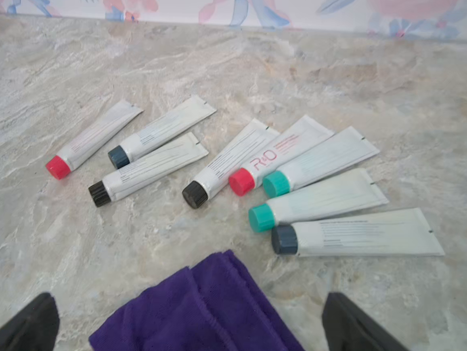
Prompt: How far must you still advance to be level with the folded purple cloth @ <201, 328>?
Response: 0.099 metres

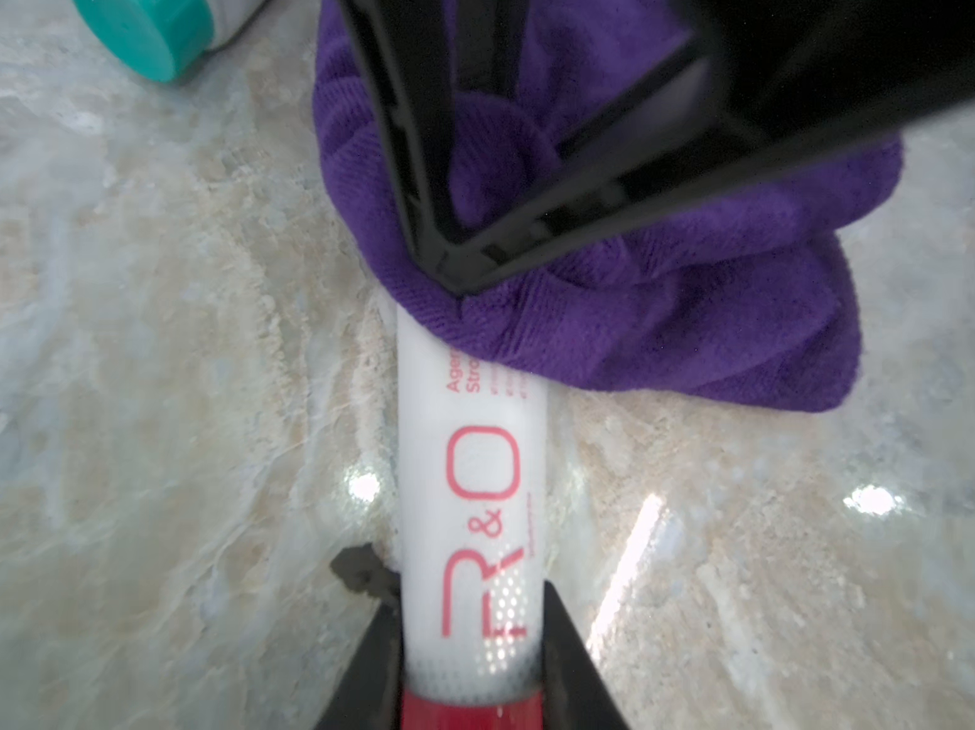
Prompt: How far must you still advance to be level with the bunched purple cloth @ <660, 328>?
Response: 0.033 metres

